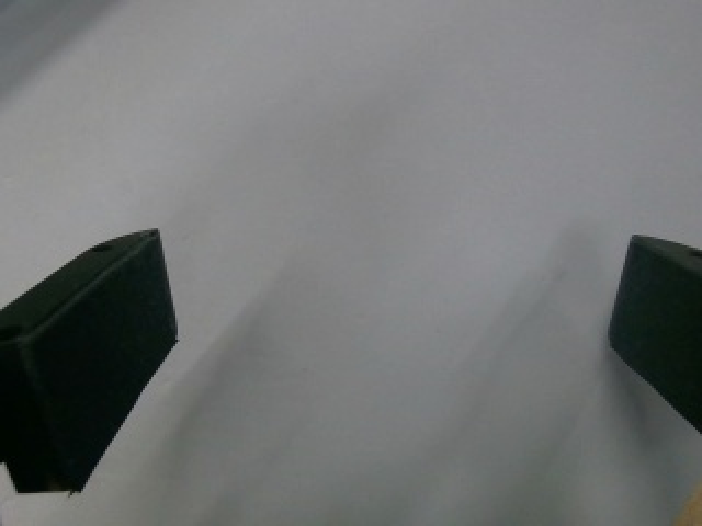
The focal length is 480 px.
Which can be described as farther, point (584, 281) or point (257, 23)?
point (257, 23)

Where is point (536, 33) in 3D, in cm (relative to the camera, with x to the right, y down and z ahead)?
(5.4, -6.6, 13.6)

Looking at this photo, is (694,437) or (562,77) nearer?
(694,437)

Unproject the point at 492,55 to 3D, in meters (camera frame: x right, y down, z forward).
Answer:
(0.041, -0.059, 0.135)

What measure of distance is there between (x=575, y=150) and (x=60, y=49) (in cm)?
16.4

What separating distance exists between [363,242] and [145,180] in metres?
0.066

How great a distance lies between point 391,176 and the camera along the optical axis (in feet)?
0.417

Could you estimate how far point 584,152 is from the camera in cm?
12.2

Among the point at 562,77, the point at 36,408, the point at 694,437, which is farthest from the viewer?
the point at 562,77

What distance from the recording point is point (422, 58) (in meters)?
0.138

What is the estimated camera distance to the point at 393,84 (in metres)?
0.136

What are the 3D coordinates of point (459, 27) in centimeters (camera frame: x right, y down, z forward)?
(3.2, -7.0, 14.0)

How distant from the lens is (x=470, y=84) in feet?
0.436

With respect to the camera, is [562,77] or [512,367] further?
[562,77]

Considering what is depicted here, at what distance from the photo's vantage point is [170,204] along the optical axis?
0.133 metres

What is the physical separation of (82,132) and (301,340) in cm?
9.6

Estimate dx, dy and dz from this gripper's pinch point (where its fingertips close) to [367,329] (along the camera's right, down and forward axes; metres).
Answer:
(-0.008, 0.014, 0.003)

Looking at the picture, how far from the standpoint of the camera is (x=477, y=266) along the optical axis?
0.116 metres

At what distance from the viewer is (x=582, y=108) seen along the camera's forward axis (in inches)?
4.96

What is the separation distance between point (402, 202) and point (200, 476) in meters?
0.081

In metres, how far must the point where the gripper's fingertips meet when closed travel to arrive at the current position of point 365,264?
0.012

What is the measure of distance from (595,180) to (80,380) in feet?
0.390

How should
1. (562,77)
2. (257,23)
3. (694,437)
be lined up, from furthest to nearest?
(257,23), (562,77), (694,437)

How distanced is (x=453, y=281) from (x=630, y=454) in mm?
52

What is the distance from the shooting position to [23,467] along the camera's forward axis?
0.065 metres

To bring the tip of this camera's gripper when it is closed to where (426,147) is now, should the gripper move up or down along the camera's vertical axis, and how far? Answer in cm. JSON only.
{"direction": "up", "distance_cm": 3.3}

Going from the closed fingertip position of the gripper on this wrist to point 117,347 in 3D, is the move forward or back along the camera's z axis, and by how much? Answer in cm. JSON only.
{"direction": "back", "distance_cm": 3.5}
